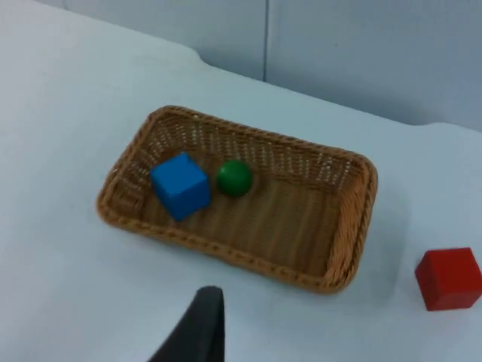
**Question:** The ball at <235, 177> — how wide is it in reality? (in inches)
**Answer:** 1.7 inches.

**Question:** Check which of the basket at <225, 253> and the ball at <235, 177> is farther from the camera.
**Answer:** The ball.

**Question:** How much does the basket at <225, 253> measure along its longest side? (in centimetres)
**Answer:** 29.1 centimetres.

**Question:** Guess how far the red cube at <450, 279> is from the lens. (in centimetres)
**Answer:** 46.2 centimetres.

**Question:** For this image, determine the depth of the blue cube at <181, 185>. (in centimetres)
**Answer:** 51.0 centimetres.

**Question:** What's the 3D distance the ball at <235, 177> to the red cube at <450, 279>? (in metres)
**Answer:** 0.253 metres.

